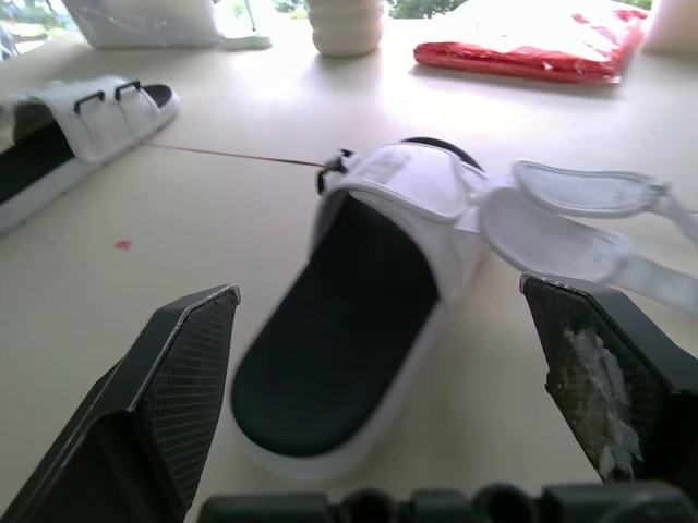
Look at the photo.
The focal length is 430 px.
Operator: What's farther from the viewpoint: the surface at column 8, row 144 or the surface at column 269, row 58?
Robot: That would be the surface at column 269, row 58.
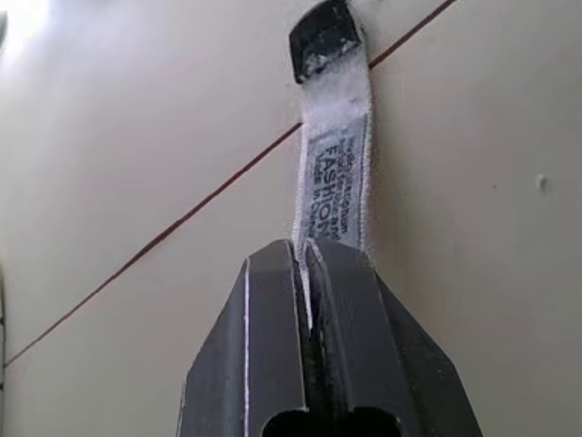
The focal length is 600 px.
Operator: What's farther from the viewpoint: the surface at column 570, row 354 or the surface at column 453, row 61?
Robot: That would be the surface at column 453, row 61.
